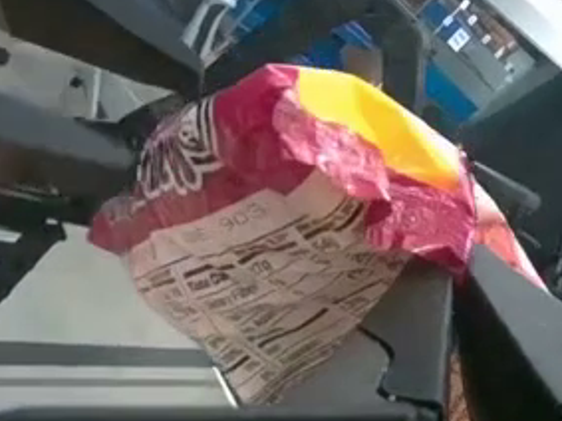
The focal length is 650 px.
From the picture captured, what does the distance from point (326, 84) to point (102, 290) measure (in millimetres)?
2087

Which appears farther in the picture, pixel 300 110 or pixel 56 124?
pixel 56 124

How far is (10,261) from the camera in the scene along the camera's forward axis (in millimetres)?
717

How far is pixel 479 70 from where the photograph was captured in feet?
17.889

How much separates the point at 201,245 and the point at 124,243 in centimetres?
2.1

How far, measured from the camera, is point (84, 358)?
183.7 cm

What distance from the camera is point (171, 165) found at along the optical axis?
114 millimetres

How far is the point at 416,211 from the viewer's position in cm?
9.9

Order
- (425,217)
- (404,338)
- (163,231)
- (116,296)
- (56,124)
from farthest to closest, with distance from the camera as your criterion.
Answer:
(116,296) > (56,124) > (163,231) > (425,217) > (404,338)

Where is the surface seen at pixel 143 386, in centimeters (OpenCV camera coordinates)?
(-36.2, 47.8, 190.0)

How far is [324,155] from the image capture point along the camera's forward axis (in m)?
0.099

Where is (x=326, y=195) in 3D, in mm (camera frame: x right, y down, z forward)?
(7, -2, 99)

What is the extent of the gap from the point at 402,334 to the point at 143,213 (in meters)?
0.063

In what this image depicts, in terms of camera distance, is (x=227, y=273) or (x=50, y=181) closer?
(x=227, y=273)

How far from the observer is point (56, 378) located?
1.734 metres

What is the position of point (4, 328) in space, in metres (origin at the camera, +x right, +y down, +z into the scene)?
(-0.662, 0.285, 1.746)

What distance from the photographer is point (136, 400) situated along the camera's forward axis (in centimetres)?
184.5

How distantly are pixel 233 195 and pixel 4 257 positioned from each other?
2.170 ft

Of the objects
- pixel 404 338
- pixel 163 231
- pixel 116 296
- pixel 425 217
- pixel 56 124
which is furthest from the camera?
pixel 116 296

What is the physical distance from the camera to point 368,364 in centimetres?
6.6

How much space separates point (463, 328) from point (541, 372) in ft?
0.089

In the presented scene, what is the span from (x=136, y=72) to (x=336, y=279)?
8.3 centimetres

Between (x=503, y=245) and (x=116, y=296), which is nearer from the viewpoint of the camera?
(x=503, y=245)
